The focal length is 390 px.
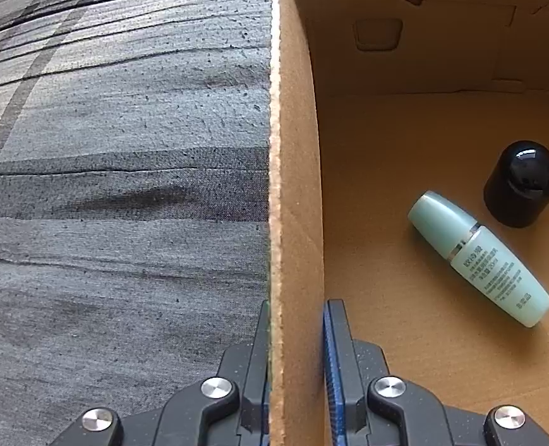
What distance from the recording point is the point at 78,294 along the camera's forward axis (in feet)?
0.687

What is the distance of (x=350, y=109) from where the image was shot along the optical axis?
24.3cm

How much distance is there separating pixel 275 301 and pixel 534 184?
0.161 meters

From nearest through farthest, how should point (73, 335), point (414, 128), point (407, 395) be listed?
point (407, 395) < point (73, 335) < point (414, 128)

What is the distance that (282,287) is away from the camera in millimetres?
86

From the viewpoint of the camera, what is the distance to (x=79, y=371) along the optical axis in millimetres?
187

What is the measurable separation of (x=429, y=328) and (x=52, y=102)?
34.5cm

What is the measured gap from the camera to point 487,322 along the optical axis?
0.172 metres

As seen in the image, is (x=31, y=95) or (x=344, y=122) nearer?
(x=344, y=122)

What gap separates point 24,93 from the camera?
1.028 feet

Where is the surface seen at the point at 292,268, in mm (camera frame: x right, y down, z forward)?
(4, 11, 95)

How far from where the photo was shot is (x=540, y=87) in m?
0.229

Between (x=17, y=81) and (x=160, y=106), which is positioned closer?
(x=160, y=106)

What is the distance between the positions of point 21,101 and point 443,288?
1.270 feet

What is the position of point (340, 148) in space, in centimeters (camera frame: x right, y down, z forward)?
(4.0, -4.5, 23.0)

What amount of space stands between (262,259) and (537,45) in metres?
0.230

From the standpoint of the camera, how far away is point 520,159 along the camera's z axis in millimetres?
170

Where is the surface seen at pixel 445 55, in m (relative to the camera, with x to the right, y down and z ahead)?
(0.109, -0.108, 0.217)

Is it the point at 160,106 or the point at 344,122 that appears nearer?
the point at 344,122

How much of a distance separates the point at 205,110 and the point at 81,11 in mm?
278

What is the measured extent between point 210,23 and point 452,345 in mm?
316

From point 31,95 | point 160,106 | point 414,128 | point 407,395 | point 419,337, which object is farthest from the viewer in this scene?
point 31,95

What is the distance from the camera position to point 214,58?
289 millimetres
